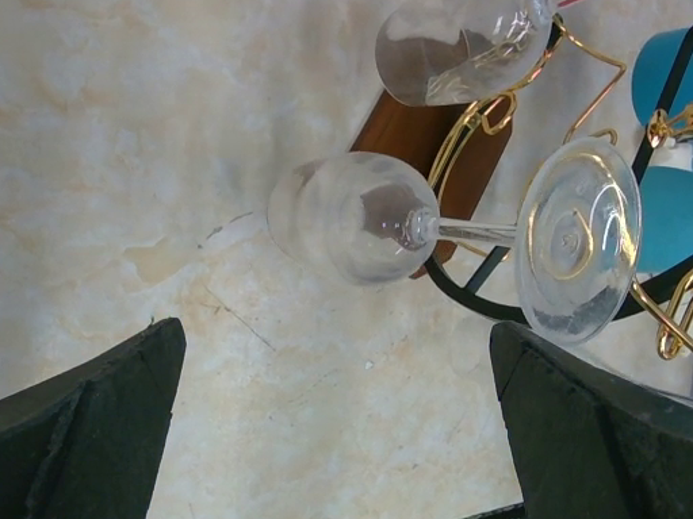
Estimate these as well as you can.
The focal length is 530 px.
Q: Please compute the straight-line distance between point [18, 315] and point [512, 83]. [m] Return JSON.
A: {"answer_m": 0.318}
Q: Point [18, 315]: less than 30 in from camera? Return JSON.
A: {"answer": true}
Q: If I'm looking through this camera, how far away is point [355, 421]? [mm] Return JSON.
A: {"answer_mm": 453}
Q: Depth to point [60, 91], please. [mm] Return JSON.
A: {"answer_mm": 317}
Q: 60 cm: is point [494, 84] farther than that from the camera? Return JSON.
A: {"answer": false}
